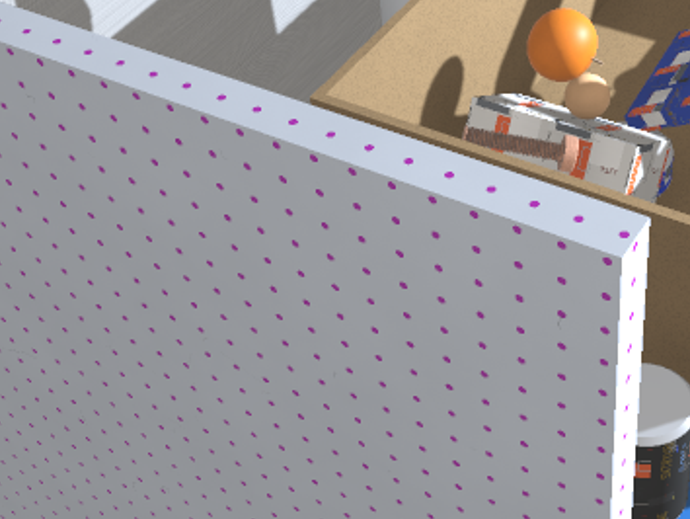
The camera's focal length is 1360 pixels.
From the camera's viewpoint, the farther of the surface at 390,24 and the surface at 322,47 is the surface at 322,47.
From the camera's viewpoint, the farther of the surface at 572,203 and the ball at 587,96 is the ball at 587,96.
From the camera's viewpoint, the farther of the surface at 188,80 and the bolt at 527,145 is the bolt at 527,145.
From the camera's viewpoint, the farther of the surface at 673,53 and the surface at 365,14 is the surface at 365,14.
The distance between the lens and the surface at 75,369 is 0.676 m.
